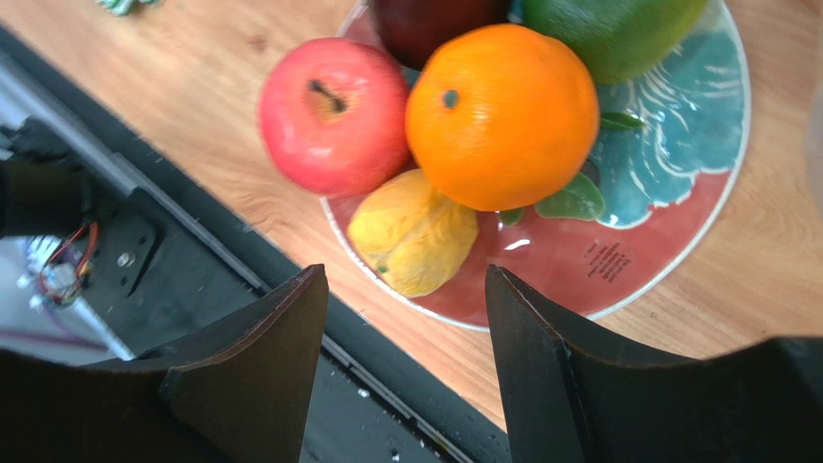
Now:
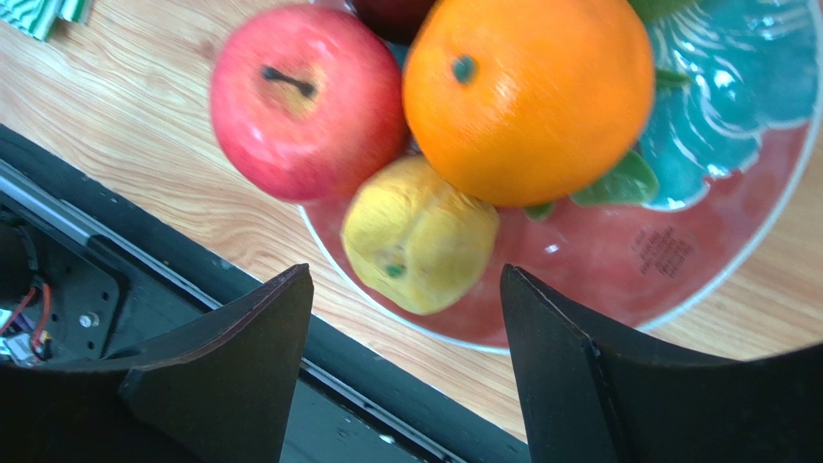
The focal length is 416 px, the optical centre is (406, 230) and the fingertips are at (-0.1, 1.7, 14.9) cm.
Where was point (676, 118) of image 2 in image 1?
[635, 154]
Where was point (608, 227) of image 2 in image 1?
[567, 237]
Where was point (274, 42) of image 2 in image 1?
[316, 62]
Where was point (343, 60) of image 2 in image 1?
[367, 87]
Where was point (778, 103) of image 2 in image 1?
[711, 153]
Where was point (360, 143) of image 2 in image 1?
[373, 153]
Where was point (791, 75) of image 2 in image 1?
[723, 132]
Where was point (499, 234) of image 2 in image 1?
[479, 232]
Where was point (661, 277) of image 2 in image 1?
[602, 281]
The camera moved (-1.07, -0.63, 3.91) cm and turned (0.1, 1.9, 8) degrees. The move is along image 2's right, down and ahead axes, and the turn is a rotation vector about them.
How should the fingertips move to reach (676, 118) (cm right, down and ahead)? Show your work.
In image 1: (635, 154)
Lens distortion: small
Corrected for the turn = (635, 154) rotated by (-0.1, -1.9, -8) degrees = (605, 126)
Shift in x = 605 - 676 = -71 px
Pixels from centre = 605 - 406 = 199 px
Depth = (focal length * move right - pixels from centre * move ahead) / shift = (416 * (-1.07) - 199 * 3.91) / (-71) = (-445.12 - 778.09) / (-71) = -1223.21 / (-71) = 17.2 cm
Right of the camera ~ 11.3 cm
Down from the camera ~ -4.7 cm
Offset = (right, down, depth) - fingertips = (11.3, -4.7, 17.2) - (-0.1, 1.7, 14.9) = (11.4, -6.4, 2.3) cm
Between the fingers? no
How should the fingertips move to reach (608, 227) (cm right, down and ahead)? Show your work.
In image 1: (567, 237)
Lens distortion: small
Corrected for the turn = (567, 237) rotated by (-0.1, -1.9, -8) degrees = (551, 216)
Shift in x = 551 - 608 = -57 px
Pixels from centre = 551 - 406 = 145 px
Depth = (focal length * move right - pixels from centre * move ahead) / shift = (416 * (-1.07) - 145 * 3.91) / (-57) = (-445.12 - 566.95) / (-57) = -1012.07 / (-57) = 17.8 cm
Right of the camera = (x - centre x) * depth / focal length = (608 - 406) * 17.8 / 416 = 8.6 cm
Down from the camera = (y - centre y) * depth / focal length = (227 - 230) * 17.8 / 416 = -0.1 cm
Offset = (right, down, depth) - fingertips = (8.6, -0.1, 17.8) - (-0.1, 1.7, 14.9) = (8.7, -1.8, 2.9) cm
Between the fingers? no
